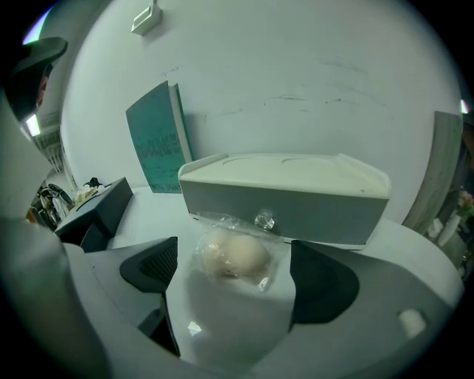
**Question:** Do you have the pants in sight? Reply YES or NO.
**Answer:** NO

**Question:** Can the camera see the crystal knob right now? Reply YES or NO.
**Answer:** YES

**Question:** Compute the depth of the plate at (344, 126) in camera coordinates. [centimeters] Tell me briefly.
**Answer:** There isn't a plate in this view.

**Question:** Where in the image do you see the cream-topped grey box, and how far from the camera (in centimeters)?
**Answer:** (286, 195), 9.1 cm

